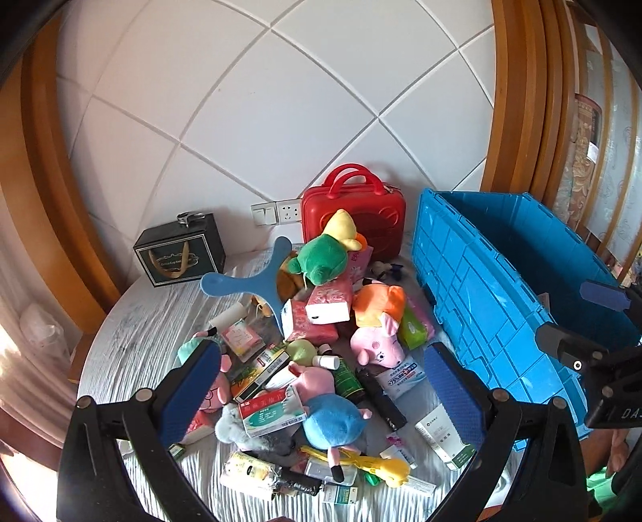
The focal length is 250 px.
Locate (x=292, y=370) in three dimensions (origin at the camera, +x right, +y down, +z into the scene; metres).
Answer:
(-0.054, 0.188, 0.444)

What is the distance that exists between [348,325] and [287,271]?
0.668 ft

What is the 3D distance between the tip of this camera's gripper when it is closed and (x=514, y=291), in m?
0.324

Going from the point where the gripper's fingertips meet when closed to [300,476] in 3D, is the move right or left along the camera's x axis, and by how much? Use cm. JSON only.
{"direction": "left", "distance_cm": 3.4}

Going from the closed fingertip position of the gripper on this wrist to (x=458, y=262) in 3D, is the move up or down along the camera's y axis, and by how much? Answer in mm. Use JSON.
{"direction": "up", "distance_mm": 53}

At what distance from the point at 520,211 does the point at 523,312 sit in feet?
1.693

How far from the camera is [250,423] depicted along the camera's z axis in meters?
0.349

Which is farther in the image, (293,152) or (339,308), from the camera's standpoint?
(293,152)

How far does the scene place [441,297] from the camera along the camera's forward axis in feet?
1.610

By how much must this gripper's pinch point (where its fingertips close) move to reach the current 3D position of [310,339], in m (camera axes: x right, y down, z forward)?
(-0.022, 0.110, 0.390)

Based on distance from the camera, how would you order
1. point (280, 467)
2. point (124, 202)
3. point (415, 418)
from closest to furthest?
point (280, 467) → point (415, 418) → point (124, 202)

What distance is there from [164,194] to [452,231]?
82.1cm

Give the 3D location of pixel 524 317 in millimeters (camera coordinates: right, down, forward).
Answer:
(285, 63, 254)

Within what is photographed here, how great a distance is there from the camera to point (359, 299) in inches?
22.01

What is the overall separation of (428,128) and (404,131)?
9.6cm

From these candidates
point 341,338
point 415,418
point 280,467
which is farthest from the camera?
point 341,338

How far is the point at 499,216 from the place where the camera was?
57.9cm

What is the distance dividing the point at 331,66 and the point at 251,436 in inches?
34.58

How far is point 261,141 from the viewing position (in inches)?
24.91

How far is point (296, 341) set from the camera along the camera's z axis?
501 mm

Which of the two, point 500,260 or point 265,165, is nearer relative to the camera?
point 500,260

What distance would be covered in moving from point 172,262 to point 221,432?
1.823ft

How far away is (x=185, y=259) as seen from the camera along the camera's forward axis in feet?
2.262

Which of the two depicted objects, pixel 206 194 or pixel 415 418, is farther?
pixel 206 194

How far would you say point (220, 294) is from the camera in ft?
1.693

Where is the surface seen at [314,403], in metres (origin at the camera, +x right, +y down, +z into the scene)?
(-0.011, 0.233, 0.395)

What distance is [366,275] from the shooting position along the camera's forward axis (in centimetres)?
71.2
